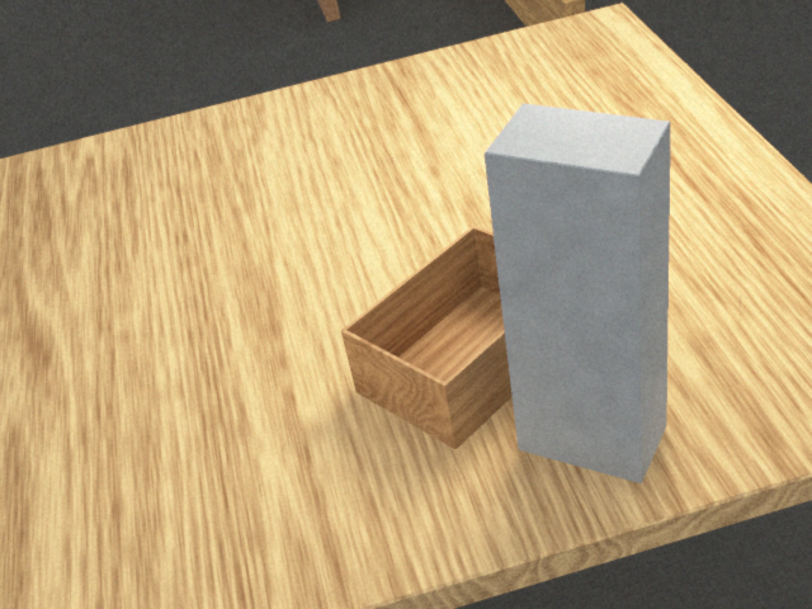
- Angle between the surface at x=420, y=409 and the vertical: 0°
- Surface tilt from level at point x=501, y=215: 90°
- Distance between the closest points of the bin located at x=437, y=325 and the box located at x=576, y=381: 0.9 inches
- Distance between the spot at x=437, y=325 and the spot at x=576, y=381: 8.4 inches
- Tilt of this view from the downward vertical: 51°
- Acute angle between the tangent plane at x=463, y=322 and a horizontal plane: 0°
